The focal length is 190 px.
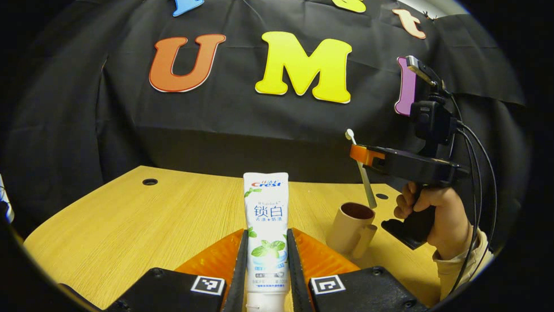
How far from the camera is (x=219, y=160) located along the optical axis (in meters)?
0.604

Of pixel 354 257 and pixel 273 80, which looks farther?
pixel 273 80

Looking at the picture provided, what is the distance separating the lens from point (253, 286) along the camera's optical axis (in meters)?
0.097

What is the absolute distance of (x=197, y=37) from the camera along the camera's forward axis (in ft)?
1.596

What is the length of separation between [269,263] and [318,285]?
5.5 cm

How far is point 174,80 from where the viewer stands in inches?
19.97

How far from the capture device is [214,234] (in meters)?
0.308

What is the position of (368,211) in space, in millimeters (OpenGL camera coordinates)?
(167, -113, -288)

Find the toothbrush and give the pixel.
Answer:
(360, 167)

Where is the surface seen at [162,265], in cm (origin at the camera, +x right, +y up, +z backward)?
(-17.8, -19.6, -19.4)

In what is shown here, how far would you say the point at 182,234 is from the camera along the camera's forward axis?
0.282 m

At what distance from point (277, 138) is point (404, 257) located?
54.2 cm

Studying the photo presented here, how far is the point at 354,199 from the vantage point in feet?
1.823

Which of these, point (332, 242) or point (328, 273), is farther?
point (332, 242)

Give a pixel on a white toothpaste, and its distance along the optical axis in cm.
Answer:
[266, 227], 12.7 cm

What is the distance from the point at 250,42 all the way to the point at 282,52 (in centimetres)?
12.7

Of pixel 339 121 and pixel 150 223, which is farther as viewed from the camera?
pixel 339 121

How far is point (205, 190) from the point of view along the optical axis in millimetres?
491

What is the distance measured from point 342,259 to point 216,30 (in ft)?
2.535

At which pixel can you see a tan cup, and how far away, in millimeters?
[351,229], 264 millimeters

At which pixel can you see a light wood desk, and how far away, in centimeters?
[135,221], 27.0 centimeters
